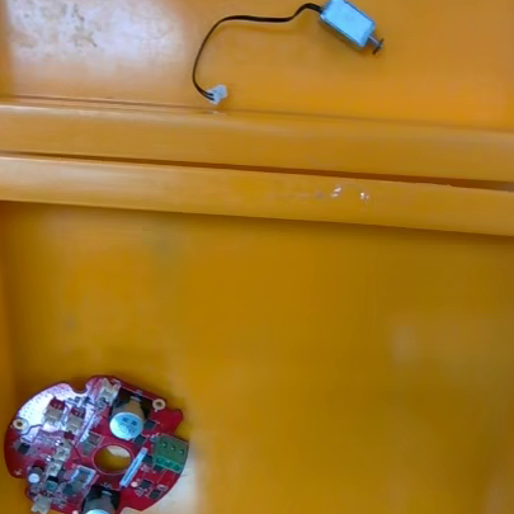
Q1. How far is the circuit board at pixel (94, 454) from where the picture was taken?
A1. About 25.9 centimetres from the camera.

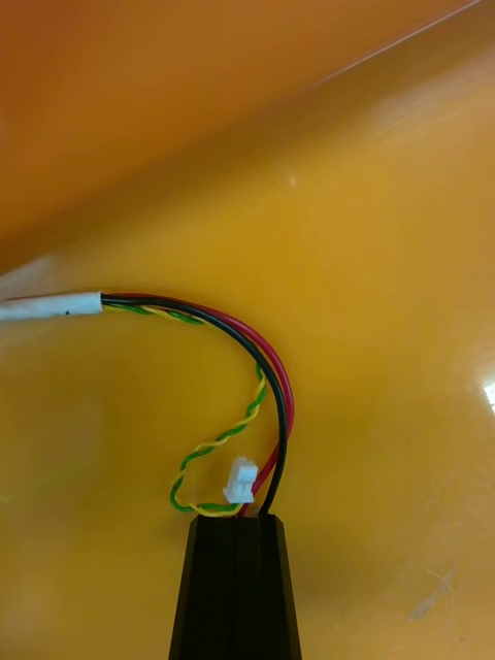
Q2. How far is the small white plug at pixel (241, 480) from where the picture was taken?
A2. About 9.5 centimetres from the camera.

